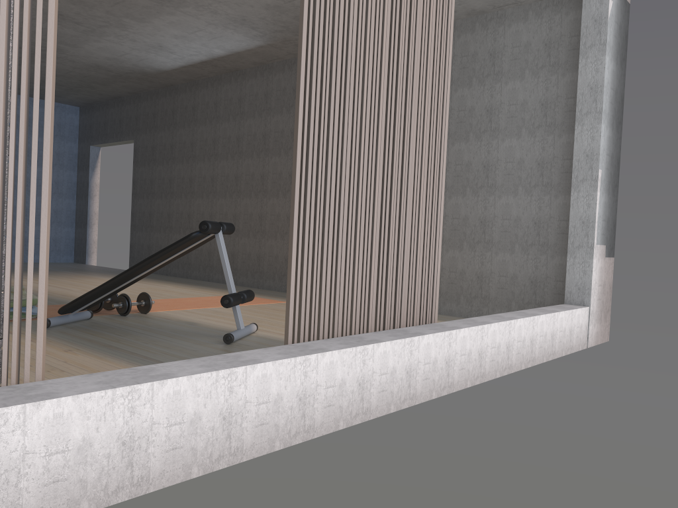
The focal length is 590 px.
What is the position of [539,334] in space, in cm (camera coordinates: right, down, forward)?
(126, 50, 368)

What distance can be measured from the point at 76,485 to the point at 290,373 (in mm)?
756

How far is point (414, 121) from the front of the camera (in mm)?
2874

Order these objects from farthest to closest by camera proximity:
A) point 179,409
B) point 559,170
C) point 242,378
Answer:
point 559,170
point 242,378
point 179,409

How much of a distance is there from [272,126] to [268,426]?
5614 millimetres

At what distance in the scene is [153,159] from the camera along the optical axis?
29.0 ft

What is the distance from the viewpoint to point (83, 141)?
10.3 m

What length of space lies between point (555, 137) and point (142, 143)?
6.44 m

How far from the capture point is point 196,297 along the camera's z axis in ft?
19.6

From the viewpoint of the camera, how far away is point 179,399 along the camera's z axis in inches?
66.4

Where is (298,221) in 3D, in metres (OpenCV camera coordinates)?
(-0.16, -0.13, 2.33)

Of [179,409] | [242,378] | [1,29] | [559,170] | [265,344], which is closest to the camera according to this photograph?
[1,29]

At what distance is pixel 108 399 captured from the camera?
1.52 meters

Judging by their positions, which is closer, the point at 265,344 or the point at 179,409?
the point at 179,409

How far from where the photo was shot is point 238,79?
7555mm

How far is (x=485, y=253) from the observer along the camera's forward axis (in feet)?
17.3

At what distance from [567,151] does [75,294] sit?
4.73 m

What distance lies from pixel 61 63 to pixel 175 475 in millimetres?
7392

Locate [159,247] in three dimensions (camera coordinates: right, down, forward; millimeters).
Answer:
(-2653, -93, 8698)

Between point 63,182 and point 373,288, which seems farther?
point 63,182

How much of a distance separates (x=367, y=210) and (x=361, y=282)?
32cm

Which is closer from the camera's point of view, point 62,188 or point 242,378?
point 242,378

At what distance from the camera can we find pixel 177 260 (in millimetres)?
8392
